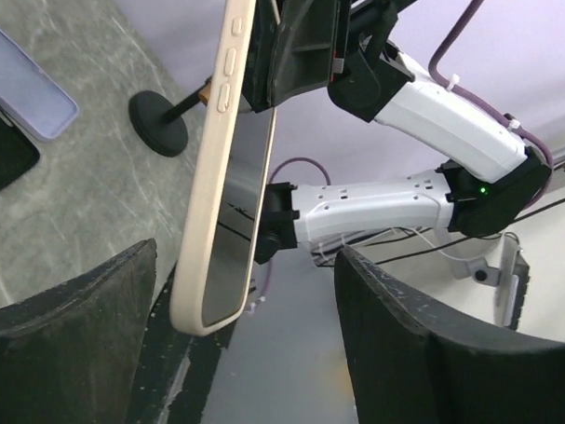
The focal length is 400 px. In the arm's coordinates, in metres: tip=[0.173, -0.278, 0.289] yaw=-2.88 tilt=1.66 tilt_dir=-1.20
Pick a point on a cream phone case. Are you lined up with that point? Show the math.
Cream phone case: at (189, 281)
Spot straight below the gripper: (191, 277)
Error right in the picture: about 0.001 m
Error up in the picture: about 0.001 m
Picture right, in the arm's axes = (cos(yaw), sin(yaw)) = (cos(-2.88), sin(-2.88)) = (-0.966, -0.259)
Picture up, in the arm's axes = (-sin(yaw), cos(yaw)) = (0.259, -0.966)
Move = error right * picture right + error up * picture up = 0.001 * (-0.966, -0.259) + 0.001 * (0.259, -0.966) = (-0.001, -0.001) m
Goal = tip + move = (0.173, -0.278) + (-0.001, -0.001) = (0.172, -0.279) m
Distance to move = sqrt((-0.001)^2 + (-0.001)^2) = 0.001 m
Lined up (within 0.02 m)? 0.001 < 0.02, so yes
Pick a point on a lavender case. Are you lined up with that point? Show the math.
Lavender case: at (39, 106)
Spot straight below the gripper: (191, 277)
Error right in the picture: about -0.063 m
Error up in the picture: about 0.297 m
Picture right, in the arm's axes = (cos(yaw), sin(yaw)) = (cos(-2.88), sin(-2.88)) = (-0.966, -0.259)
Picture up, in the arm's axes = (-sin(yaw), cos(yaw)) = (0.259, -0.966)
Move = error right * picture right + error up * picture up = -0.063 * (-0.966, -0.259) + 0.297 * (0.259, -0.966) = (0.138, -0.271) m
Goal = tip + move = (0.173, -0.278) + (0.138, -0.271) = (0.311, -0.549) m
Distance to move = sqrt(0.138^2 + (-0.271)^2) = 0.304 m
Lined up (within 0.02 m)? 0.304 >= 0.02, so no
